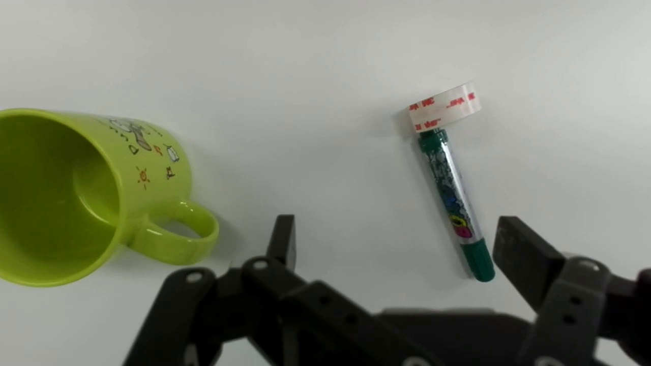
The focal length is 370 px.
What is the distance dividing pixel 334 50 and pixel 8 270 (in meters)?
0.224

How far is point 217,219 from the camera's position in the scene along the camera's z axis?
0.893ft

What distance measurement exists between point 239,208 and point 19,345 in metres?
0.199

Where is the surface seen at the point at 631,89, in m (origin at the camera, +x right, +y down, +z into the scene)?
(0.215, -0.067, 0.264)

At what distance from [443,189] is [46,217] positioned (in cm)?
25.2

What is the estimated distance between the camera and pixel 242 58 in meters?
0.255

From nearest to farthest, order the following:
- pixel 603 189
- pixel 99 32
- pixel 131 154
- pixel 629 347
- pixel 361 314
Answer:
pixel 361 314 → pixel 629 347 → pixel 131 154 → pixel 99 32 → pixel 603 189

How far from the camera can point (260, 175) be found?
268 millimetres

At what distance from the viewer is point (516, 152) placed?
0.269 metres

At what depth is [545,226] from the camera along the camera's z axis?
0.278 meters

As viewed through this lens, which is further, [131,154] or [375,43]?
[375,43]

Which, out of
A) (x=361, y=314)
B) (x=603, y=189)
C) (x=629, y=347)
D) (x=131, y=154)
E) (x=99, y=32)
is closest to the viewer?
(x=361, y=314)

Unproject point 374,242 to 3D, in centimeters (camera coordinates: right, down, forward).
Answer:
(3.5, 4.3, 27.8)

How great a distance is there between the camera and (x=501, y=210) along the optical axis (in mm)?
276

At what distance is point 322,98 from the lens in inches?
10.27

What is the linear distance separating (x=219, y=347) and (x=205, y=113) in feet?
0.604

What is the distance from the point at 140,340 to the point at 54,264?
16.3cm

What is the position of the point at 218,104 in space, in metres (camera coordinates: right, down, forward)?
(-0.076, -0.056, 0.260)

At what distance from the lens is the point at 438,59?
0.848 ft

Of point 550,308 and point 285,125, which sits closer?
point 550,308

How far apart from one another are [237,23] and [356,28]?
81 millimetres

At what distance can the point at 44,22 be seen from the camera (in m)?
0.248

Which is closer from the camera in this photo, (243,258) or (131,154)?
(131,154)
